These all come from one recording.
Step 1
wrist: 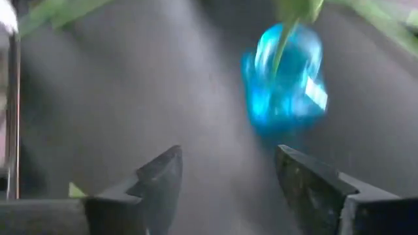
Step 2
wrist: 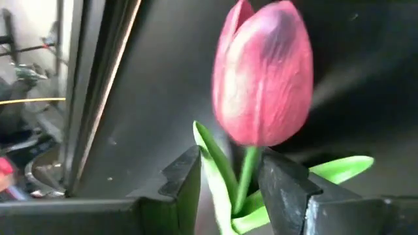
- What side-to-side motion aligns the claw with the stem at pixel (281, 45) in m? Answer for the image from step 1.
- 0.040 meters to the right
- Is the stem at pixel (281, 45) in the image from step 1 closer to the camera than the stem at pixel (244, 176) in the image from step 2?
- no
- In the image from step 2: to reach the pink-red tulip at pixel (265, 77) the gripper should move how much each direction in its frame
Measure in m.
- 0.005 meters to the right, 0.044 meters up and 0.032 meters back
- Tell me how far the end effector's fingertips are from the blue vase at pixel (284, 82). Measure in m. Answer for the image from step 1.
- 0.082 meters
